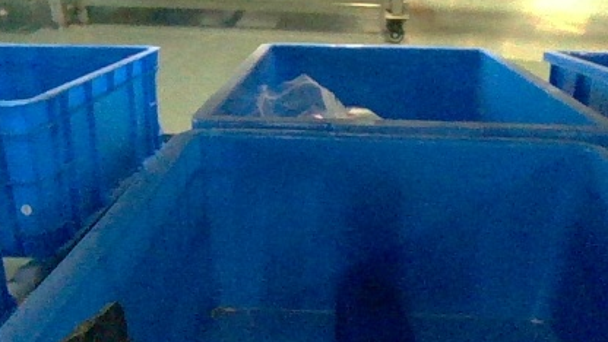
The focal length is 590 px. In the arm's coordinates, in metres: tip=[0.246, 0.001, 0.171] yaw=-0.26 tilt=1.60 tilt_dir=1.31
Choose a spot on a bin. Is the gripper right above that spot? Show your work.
Bin: at (203, 221)
Going straight down, the gripper lands: below the picture
Offset right in the picture ≈ -0.095 m
Offset up in the picture ≈ 0.332 m
Picture right, in the arm's axes = (cos(yaw), sin(yaw)) = (cos(-0.26), sin(-0.26)) = (0.966, -0.257)
Picture up, in the arm's axes = (-sin(yaw), cos(yaw)) = (0.257, 0.966)
Move = offset right * picture right + offset up * picture up = -0.095 * (0.966, -0.257) + 0.332 * (0.257, 0.966) = (-0.006, 0.345) m
Goal = tip + move = (0.246, 0.001) + (-0.006, 0.345) = (0.240, 0.346) m
Distance to move = sqrt((-0.006)^2 + 0.345^2) = 0.345 m
Lined up (within 0.02 m)? 0.345 >= 0.02, so no
